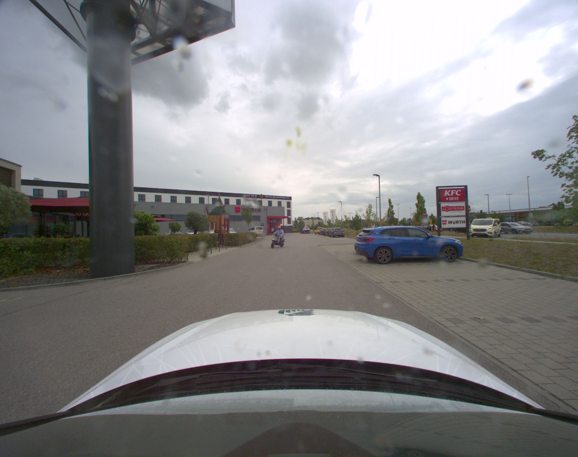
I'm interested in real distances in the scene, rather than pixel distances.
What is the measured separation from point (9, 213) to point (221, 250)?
901 cm

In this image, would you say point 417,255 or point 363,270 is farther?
point 417,255

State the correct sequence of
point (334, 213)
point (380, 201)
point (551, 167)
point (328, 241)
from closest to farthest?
point (551, 167) < point (380, 201) < point (328, 241) < point (334, 213)

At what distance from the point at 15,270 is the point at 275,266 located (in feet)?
27.2

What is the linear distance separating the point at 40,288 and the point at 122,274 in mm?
1956

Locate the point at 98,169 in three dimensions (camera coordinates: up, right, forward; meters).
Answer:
(1.90, -6.51, 7.24)

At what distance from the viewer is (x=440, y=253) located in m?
8.90

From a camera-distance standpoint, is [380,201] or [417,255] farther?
[380,201]

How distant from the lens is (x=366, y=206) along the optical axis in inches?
1383

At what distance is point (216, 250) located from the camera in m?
15.2

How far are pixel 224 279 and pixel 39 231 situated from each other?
57.7 feet

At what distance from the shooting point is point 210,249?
1573 centimetres

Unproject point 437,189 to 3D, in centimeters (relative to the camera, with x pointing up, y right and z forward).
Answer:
(298, 1160, 1741)

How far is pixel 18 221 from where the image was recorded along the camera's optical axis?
25.0 ft

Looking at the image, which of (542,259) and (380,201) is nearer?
(542,259)

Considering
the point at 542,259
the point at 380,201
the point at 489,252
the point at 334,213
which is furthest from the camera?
the point at 334,213

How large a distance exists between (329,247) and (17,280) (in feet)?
49.5

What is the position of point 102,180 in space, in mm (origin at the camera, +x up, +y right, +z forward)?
(1539, -6343, 7216)

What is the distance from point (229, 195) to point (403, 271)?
7431 centimetres

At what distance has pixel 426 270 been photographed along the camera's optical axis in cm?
724

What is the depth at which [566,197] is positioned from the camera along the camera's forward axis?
855cm

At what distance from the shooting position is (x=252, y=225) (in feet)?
160

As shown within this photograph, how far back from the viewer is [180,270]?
7.69 meters
